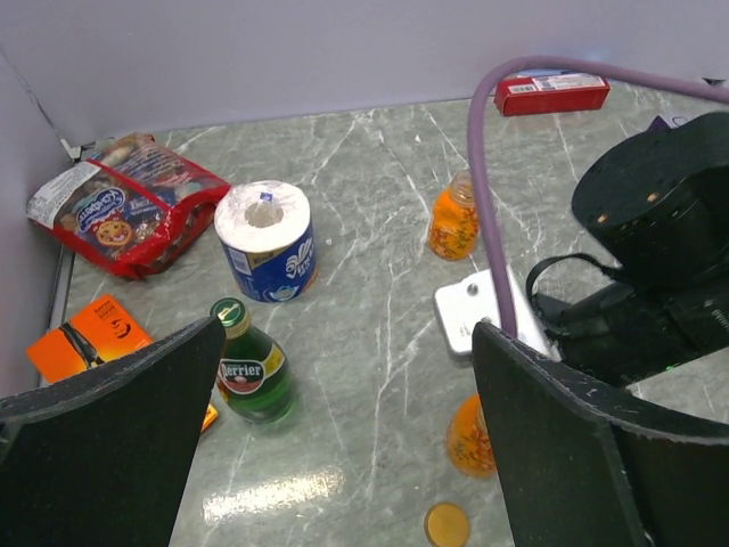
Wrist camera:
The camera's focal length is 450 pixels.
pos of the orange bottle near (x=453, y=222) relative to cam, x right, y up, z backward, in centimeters (10.8, 6.4, -53.3)
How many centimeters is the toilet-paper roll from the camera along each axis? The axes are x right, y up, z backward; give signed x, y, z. (-10.4, 4.8, -47.0)
